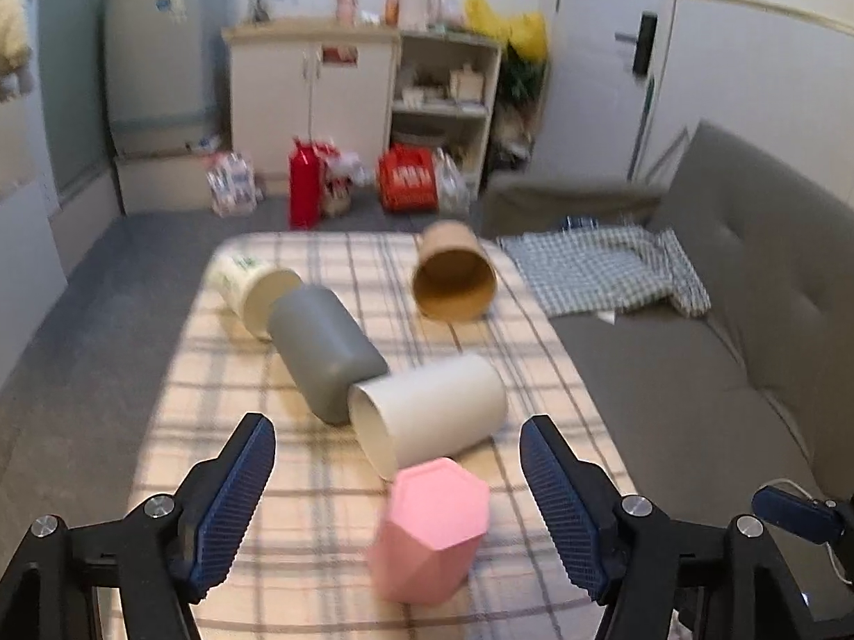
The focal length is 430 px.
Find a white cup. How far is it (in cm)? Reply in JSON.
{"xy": [427, 415], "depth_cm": 27.4}
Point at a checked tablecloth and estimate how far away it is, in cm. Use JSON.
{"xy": [301, 620], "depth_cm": 20.7}
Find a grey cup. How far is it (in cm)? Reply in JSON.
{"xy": [326, 353], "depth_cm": 31.2}
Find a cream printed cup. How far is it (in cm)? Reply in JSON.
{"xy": [249, 290], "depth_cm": 36.8}
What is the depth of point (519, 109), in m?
2.007
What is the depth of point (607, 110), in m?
1.418
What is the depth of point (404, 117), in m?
1.927
